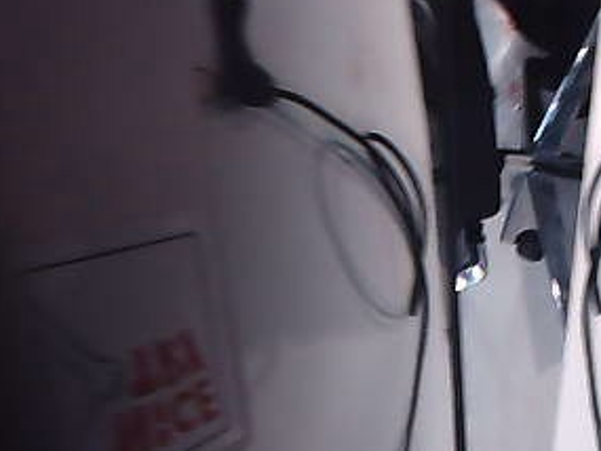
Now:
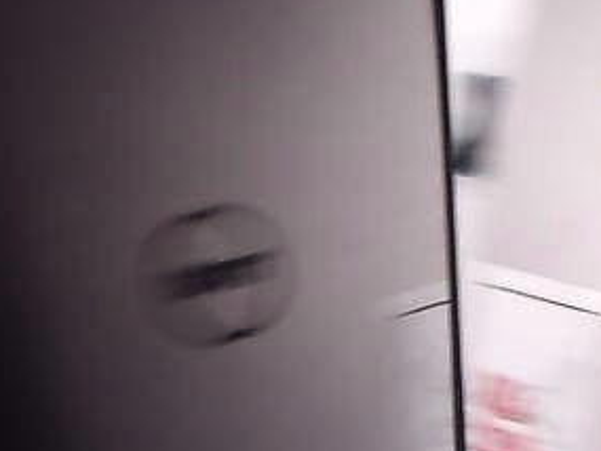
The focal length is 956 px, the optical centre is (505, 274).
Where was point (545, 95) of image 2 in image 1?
out of view
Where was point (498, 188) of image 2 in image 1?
out of view
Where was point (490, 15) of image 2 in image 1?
out of view
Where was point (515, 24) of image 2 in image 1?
out of view
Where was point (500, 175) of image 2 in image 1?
out of view
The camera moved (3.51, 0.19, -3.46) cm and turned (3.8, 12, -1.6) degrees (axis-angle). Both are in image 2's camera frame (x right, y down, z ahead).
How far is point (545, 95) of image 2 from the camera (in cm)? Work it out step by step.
Match in image 1: out of view, so can't triangulate
Depth by eye ≈ 39.3 cm
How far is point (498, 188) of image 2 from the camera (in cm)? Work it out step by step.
Match in image 1: out of view, so can't triangulate
Depth by eye ≈ 45.0 cm
